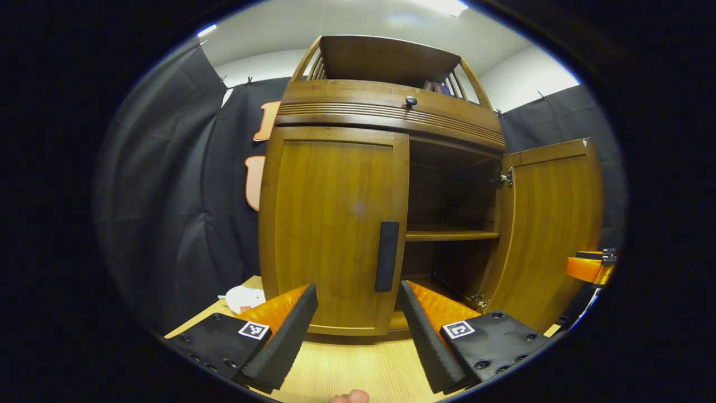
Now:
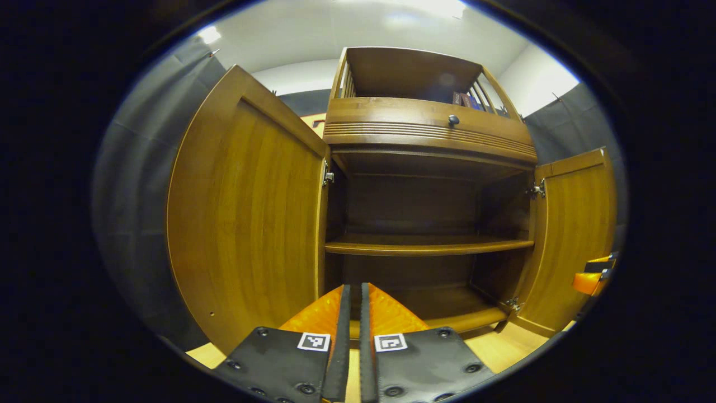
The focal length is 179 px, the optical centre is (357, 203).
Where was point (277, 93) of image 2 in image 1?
[253, 79]
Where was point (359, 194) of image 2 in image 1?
hidden
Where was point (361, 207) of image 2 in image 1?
hidden
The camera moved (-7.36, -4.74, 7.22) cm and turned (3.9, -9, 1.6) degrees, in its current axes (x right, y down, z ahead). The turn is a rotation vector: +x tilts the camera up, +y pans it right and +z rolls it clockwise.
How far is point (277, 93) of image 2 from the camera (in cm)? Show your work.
Same point in image 1: (253, 79)
Lens distortion: too large to triangulate
Estimated depth ≈ 88.0 cm
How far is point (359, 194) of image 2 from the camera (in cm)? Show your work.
Same point in image 1: hidden, so can't triangulate
Estimated depth ≈ 64.7 cm
